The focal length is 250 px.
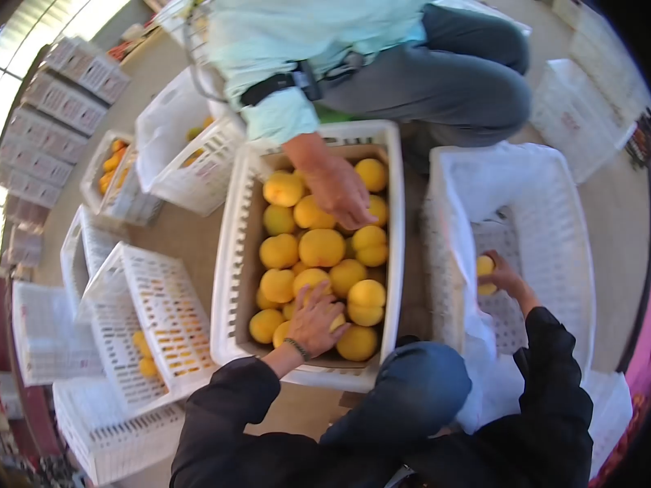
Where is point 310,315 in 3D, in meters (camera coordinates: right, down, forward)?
(-0.025, 0.124, 0.424)

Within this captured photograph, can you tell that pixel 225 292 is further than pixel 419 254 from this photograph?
No

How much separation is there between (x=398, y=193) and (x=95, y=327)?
3.380ft

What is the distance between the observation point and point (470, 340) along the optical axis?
324mm

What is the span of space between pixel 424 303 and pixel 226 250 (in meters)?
0.516

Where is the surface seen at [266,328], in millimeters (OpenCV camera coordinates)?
(-128, 185, 517)

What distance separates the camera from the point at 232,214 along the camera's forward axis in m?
0.495

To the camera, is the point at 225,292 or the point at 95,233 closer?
the point at 225,292

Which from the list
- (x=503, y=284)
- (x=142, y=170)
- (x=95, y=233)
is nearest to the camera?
(x=503, y=284)

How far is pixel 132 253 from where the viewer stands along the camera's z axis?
622 millimetres

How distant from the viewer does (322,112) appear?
52.8 centimetres

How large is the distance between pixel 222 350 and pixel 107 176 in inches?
44.99

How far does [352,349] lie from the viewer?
0.449m

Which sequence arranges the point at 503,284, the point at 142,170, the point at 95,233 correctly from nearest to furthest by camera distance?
the point at 503,284
the point at 142,170
the point at 95,233

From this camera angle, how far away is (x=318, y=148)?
34.2 cm

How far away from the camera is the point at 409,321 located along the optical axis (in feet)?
2.048

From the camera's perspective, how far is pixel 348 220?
0.386 metres

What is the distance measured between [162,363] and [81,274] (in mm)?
862

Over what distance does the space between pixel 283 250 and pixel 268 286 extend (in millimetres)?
85

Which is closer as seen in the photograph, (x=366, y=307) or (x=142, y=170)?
(x=366, y=307)

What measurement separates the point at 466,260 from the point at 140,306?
2.473 ft

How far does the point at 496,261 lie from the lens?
0.455 meters

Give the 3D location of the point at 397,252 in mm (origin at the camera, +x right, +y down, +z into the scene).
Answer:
(117, 13, 396)
